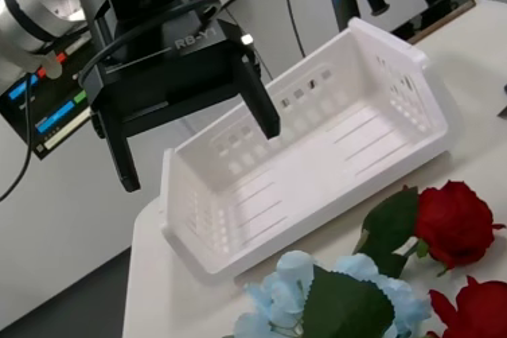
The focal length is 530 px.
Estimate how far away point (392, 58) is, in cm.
65.4
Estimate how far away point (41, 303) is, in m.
3.046
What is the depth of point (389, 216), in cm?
49.1
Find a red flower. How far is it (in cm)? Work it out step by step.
Pixel: (453, 225)
Edge pixels: (429, 247), (478, 198)
Apparent span = sqrt((478 - 429)^2 + (247 - 198)^2) = 69 px
Physical span: about 6.1 cm
Depth = focal length * physical span / apparent span = 530 * 6.1 / 69 = 46.9 cm
